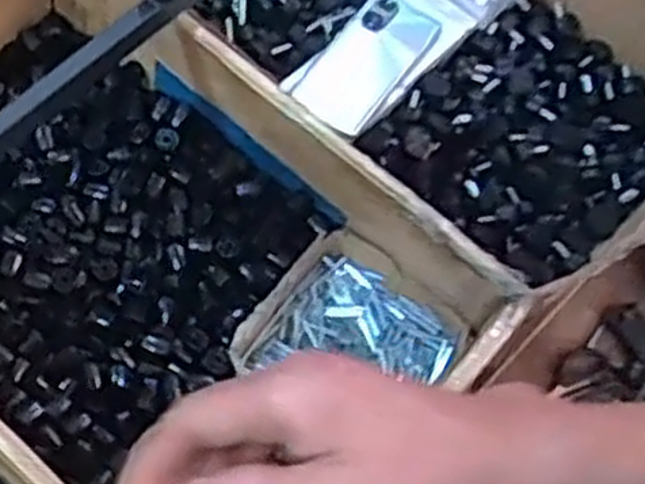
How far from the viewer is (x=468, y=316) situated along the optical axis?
79.9cm

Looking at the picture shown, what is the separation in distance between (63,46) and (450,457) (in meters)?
0.65

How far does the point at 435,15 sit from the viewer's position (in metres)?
0.97

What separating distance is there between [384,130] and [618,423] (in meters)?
0.52

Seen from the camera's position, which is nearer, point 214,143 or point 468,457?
point 468,457

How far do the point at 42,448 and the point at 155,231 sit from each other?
0.21 m

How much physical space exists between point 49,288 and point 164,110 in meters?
0.19

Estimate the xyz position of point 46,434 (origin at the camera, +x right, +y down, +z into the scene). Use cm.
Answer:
(-21.2, 14.8, 76.4)

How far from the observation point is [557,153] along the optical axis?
3.113 ft

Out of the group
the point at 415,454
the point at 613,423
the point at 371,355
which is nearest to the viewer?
the point at 415,454

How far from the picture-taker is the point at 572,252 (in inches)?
34.78

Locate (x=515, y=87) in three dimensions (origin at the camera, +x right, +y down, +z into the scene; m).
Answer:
(0.175, -0.142, 0.964)

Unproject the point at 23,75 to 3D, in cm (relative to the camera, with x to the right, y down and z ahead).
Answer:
(-27.6, -15.4, 91.6)

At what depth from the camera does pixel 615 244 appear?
81.6 cm

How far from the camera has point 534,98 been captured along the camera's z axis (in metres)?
0.97

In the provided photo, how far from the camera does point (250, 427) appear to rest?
0.40m

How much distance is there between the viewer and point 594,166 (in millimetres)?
946

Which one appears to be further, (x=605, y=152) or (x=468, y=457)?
(x=605, y=152)

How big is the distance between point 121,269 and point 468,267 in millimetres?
287

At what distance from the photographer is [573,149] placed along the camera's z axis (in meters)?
0.96

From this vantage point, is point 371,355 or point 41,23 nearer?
point 371,355

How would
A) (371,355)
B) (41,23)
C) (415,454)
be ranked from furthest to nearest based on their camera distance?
(41,23) > (371,355) > (415,454)

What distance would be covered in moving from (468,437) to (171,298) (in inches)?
18.52
